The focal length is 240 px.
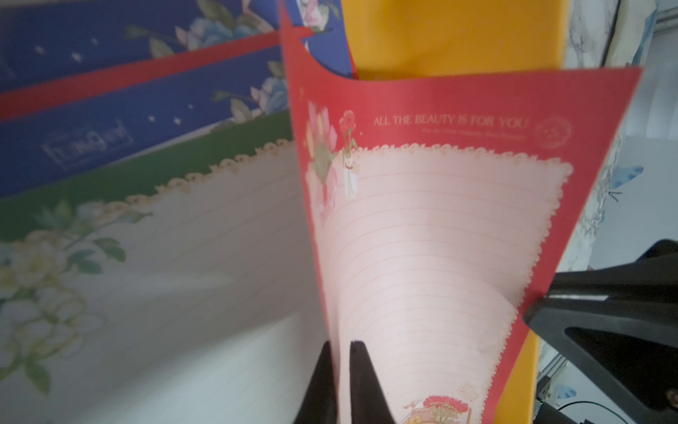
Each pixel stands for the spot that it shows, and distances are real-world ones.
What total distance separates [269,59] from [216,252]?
0.237 ft

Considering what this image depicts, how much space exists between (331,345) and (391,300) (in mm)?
46

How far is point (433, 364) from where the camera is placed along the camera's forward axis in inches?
5.55

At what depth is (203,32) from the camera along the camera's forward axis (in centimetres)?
7.6

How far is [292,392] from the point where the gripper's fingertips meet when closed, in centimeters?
6.1

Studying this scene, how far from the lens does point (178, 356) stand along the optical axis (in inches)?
3.66

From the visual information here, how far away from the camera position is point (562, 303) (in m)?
0.107

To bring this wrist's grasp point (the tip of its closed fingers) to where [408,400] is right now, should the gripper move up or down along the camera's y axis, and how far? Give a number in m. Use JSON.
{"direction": "down", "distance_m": 0.058}

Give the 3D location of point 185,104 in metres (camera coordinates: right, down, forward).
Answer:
(-0.051, -0.034, 0.077)

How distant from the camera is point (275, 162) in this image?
9.9 cm

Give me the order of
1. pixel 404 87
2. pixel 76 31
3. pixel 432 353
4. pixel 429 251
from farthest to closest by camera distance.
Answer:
pixel 432 353, pixel 429 251, pixel 404 87, pixel 76 31

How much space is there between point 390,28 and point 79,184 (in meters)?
0.117

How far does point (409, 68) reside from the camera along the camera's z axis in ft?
0.333

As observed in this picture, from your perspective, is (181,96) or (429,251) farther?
(429,251)

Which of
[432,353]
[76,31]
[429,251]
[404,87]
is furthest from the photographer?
[432,353]

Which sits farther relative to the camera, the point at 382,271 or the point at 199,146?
the point at 382,271

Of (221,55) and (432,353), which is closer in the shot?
(221,55)

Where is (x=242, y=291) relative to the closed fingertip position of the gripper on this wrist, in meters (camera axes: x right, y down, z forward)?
(-0.044, -0.020, 0.008)

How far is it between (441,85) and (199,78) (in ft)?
0.279

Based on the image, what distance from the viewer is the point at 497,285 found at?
0.383ft

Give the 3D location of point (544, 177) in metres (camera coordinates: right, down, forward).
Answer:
(0.078, -0.014, 0.092)

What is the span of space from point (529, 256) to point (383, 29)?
0.110 meters

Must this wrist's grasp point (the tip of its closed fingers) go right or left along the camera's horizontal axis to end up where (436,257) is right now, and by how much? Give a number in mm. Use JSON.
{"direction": "right", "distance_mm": 46}

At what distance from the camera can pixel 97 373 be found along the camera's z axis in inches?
3.14

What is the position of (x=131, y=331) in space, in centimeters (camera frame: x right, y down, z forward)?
(-7.4, 3.8, 8.3)

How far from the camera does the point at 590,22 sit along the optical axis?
0.279 m

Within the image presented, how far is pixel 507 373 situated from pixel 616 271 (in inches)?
3.07
